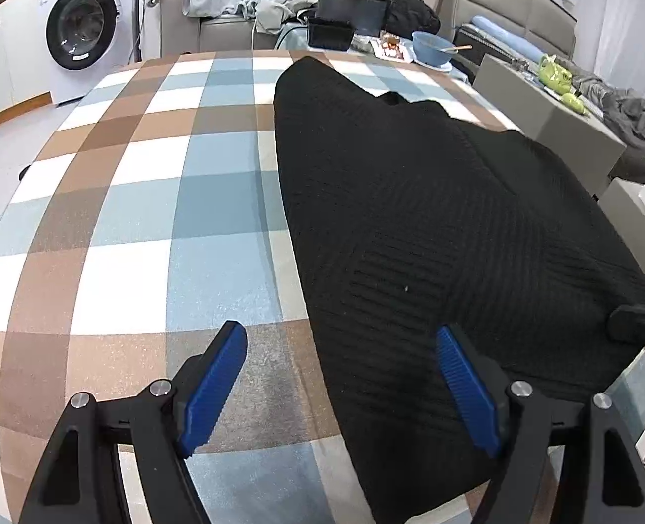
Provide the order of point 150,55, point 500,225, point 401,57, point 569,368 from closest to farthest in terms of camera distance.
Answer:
point 569,368 < point 500,225 < point 401,57 < point 150,55

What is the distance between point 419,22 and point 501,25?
199.8 cm

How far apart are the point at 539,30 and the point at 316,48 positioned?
3.54 meters

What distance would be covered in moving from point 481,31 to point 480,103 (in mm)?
2763

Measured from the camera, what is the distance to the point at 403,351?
0.15 m

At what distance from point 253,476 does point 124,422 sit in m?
0.08

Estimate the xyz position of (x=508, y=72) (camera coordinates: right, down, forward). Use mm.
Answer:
(615, -625, 737)

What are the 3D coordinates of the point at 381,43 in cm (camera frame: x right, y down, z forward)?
(21.8, -83.9, 94.8)

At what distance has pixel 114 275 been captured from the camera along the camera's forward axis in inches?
6.58

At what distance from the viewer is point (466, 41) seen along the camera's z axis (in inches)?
81.72

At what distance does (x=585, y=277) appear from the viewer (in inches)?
6.73

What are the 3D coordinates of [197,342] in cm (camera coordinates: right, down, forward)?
(-6.8, 4.4, 15.4)

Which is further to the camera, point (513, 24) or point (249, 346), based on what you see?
point (513, 24)

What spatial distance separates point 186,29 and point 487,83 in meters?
1.52

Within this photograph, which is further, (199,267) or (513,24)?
(513,24)

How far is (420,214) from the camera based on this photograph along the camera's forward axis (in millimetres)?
195

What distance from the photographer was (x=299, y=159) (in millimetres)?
220

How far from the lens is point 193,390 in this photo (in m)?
0.08

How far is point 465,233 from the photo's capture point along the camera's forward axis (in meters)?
0.19

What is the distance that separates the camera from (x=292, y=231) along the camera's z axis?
19.4 cm

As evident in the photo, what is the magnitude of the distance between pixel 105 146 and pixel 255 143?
0.17 metres

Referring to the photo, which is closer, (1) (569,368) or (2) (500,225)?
(1) (569,368)

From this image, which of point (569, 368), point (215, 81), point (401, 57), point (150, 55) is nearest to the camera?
point (569, 368)
